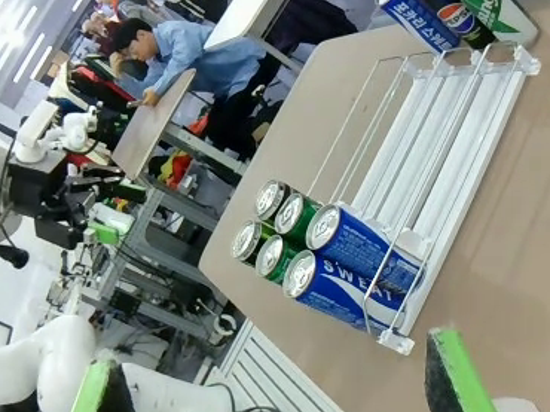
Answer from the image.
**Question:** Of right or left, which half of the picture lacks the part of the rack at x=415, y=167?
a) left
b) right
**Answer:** a) left

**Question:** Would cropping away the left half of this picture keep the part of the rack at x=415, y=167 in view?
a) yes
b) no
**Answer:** a) yes

